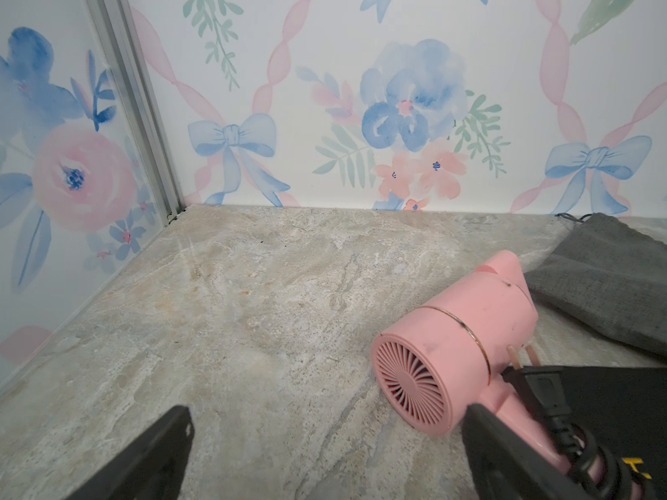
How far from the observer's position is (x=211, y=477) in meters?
0.170

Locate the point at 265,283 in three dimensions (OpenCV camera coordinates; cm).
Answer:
(-7.7, 3.6, 31.4)

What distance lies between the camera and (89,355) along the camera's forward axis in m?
0.240

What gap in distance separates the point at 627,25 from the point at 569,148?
141 mm

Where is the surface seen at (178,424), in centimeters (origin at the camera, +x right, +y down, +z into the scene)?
(-4.7, 5.0, 8.4)

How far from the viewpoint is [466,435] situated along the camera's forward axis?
0.311ft

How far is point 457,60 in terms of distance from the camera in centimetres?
40.0

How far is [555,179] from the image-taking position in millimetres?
471

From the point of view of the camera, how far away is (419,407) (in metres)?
0.177

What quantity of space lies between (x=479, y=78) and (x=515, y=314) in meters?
0.349

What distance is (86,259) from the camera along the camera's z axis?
355mm

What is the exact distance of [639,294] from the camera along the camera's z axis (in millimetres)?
248

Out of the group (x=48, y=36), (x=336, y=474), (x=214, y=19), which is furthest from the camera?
(x=214, y=19)

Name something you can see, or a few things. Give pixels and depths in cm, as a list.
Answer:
- pink dryer (455, 348): 17.0 cm

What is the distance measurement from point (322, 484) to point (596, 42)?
56.5 centimetres

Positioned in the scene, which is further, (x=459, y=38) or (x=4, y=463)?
(x=459, y=38)

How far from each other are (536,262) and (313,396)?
1.019ft
